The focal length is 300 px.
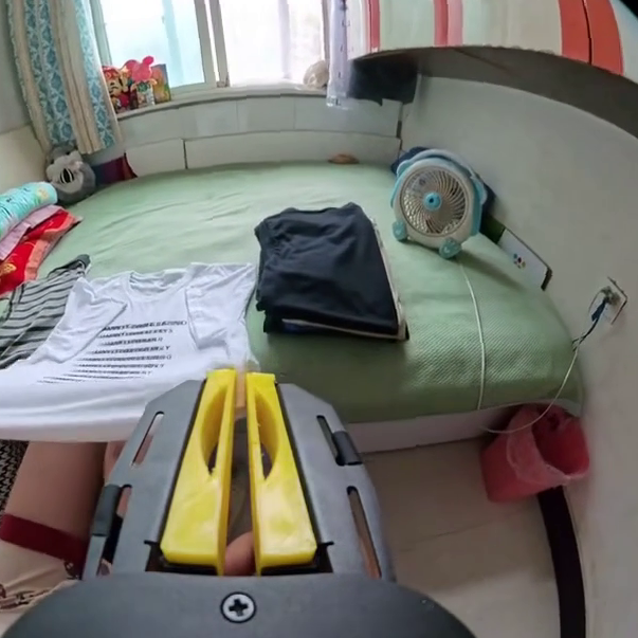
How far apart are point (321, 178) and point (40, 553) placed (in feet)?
5.249

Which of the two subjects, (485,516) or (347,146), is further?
(347,146)

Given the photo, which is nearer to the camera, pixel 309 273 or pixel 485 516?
pixel 309 273

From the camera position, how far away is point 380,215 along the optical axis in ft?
3.444

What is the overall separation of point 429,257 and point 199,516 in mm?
867

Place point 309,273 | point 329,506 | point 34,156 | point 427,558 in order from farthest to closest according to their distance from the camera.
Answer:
point 34,156 > point 427,558 > point 309,273 > point 329,506

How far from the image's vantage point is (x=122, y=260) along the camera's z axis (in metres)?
0.735

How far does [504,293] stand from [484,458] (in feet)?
1.711

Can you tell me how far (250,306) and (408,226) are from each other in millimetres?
545

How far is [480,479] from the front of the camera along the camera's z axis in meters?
0.826

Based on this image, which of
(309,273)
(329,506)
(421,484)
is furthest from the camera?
(421,484)

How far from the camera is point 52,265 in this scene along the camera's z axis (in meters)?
0.755

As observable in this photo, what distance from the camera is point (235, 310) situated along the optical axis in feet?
1.924

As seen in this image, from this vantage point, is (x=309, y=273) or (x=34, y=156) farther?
(x=34, y=156)

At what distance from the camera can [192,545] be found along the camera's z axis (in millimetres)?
47

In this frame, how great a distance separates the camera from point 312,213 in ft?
2.266

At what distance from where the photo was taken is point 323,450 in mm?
79

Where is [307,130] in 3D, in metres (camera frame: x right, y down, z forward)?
(-0.014, -1.081, 1.572)

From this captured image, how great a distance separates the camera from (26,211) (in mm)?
735

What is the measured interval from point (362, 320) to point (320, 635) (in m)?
0.474

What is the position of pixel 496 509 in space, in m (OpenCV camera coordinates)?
(0.610, 0.552, 0.749)

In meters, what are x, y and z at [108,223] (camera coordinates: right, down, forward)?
(-0.804, -0.428, 0.975)

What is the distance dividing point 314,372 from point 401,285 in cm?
32.9
